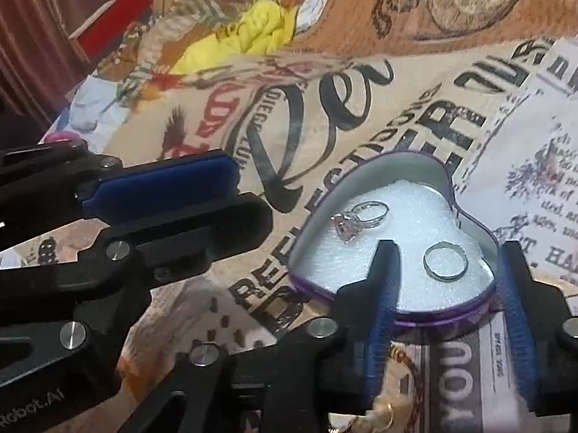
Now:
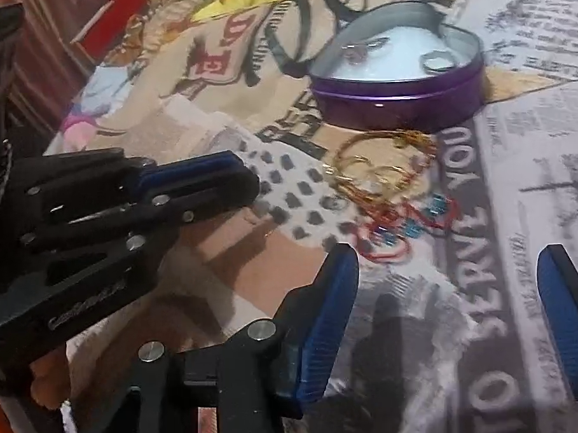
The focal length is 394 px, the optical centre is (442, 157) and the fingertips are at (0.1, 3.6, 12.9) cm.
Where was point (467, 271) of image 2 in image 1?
out of view
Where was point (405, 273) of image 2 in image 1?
out of view
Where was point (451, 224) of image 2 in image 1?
out of view
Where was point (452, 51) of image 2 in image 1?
[462, 246]
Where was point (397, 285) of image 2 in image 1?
out of view
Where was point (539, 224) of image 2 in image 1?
out of view
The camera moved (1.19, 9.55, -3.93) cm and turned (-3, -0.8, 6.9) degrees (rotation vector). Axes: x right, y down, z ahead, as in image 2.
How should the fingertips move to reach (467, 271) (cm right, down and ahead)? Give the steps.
Match in image 1: out of view, so can't triangulate
Estimated depth ≈ 15.8 cm
Right of the camera = (x − centre x) × depth / focal length = (467 − 442) × 15.8 / 394 = 1.0 cm
Down from the camera = (y − centre y) × depth / focal length = (271 − 157) × 15.8 / 394 = 4.6 cm
Offset = (right, down, depth) − fingertips = (1.0, 4.6, 15.8) − (0.1, 3.6, 12.9) = (0.9, 1.0, 2.9) cm
If I closed now, would that point be between the fingertips? no
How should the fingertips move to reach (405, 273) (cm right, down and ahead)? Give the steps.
Match in image 1: out of view, so can't triangulate
Estimated depth ≈ 15.5 cm
Right of the camera = (x − centre x) × depth / focal length = (405 − 442) × 15.5 / 394 = -1.5 cm
Down from the camera = (y − centre y) × depth / focal length = (273 − 157) × 15.5 / 394 = 4.6 cm
Offset = (right, down, depth) − fingertips = (-1.5, 4.6, 15.5) − (0.1, 3.6, 12.9) = (-1.6, 1.0, 2.6) cm
If I closed now, would that point be between the fingertips? no
